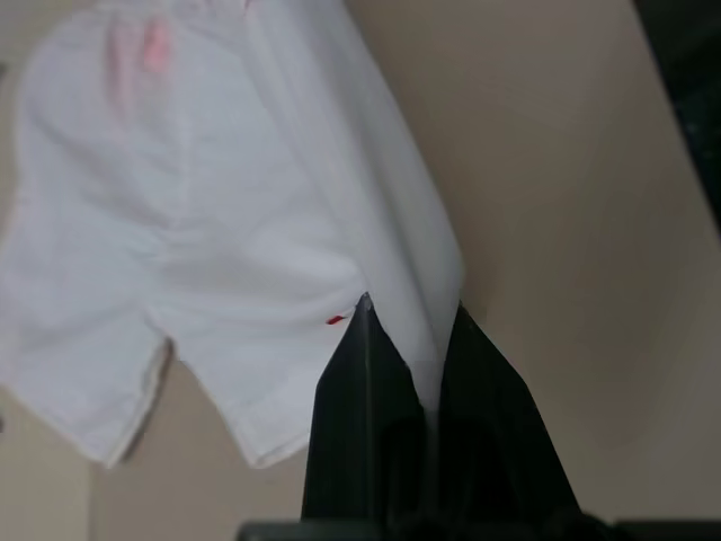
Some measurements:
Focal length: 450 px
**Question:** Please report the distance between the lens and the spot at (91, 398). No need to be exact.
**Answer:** 0.29 metres

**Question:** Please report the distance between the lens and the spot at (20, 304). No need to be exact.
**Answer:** 0.32 metres

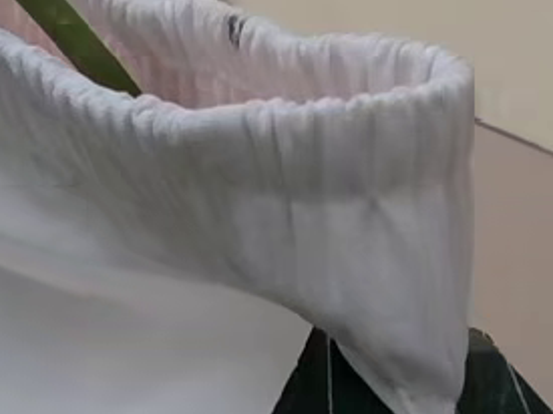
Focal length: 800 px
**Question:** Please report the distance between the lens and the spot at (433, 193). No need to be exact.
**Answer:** 0.06 metres

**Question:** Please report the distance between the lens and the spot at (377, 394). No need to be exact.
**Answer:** 0.06 metres

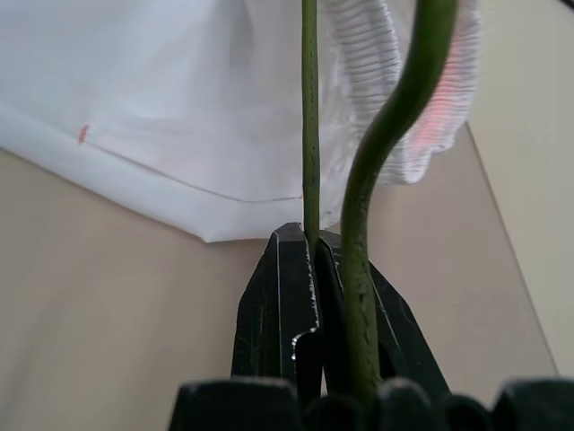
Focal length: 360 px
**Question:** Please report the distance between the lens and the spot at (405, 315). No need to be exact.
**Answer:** 0.06 metres

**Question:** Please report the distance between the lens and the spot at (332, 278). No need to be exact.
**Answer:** 0.07 metres

